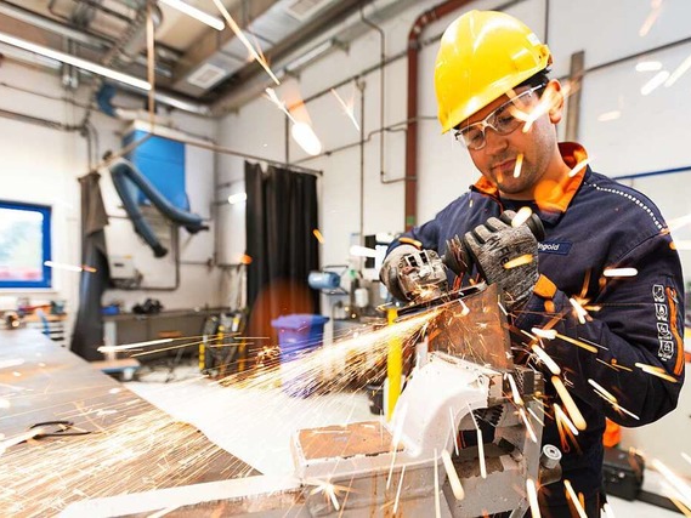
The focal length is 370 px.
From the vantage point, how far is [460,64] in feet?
3.71

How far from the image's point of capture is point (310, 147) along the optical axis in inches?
235

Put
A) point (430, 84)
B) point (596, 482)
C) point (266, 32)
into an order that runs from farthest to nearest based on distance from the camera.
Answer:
point (266, 32)
point (430, 84)
point (596, 482)

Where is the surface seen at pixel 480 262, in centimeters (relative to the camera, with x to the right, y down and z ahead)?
(32, 1, 87)

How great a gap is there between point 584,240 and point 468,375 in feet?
1.95

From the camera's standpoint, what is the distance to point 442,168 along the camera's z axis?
422cm

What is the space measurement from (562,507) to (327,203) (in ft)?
16.4

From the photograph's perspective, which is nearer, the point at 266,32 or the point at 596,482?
the point at 596,482

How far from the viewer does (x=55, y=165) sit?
18.9 feet

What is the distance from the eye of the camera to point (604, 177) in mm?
1202

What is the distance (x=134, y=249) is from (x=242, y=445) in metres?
5.01

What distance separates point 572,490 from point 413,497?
2.37 feet

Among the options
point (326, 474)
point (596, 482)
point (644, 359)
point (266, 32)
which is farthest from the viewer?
point (266, 32)

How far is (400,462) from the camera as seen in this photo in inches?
27.7

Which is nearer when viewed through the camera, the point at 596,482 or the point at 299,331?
the point at 596,482

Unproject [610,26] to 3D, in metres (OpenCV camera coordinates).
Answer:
(2.19, -1.93, 3.08)

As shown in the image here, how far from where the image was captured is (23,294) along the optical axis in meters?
5.44

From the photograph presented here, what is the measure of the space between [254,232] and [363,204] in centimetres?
165

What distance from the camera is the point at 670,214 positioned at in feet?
9.11

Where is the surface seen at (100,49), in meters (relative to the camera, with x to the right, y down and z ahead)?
(-3.65, -3.12, 5.52)

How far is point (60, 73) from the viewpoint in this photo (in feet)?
18.1

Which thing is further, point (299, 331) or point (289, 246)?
point (289, 246)

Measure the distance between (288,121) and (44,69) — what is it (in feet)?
11.5
